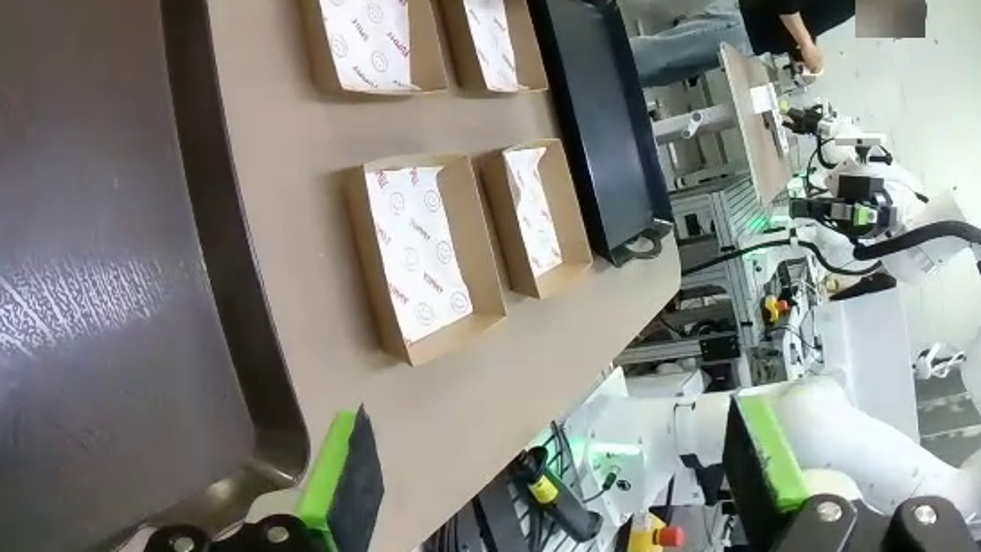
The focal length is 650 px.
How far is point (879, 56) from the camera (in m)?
3.851
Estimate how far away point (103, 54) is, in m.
0.288
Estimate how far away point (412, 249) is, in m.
0.496
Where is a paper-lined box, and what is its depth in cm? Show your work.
Location: (557, 268)
Edge pixels: (518, 144), (556, 290)
Apparent size = √((556 - 518)² + (290 - 144)²) = 151 px
True size ≈ 15.2 cm
Depth = focal length × true size / apparent size = 650 × 15.2 / 151 = 65.4 cm
